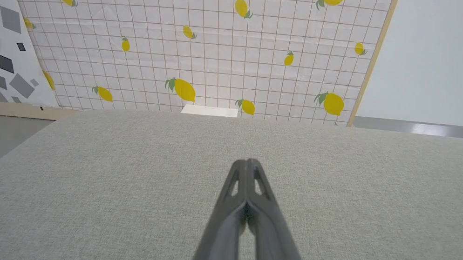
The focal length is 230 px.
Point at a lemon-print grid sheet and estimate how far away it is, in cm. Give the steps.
Pixel: (262, 53)
Opposite edges: (38, 58), (371, 58)
Apparent span = 371 - 38 = 333 px
Actual span ≈ 125.1 cm
Distance from the camera = focal length × actual span / apparent span = 230 × 125.1 / 333 = 86.4 cm
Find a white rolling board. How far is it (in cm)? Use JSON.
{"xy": [454, 74], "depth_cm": 95.7}
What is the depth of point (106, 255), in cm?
19.0
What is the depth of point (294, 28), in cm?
75.2
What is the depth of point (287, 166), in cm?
29.6
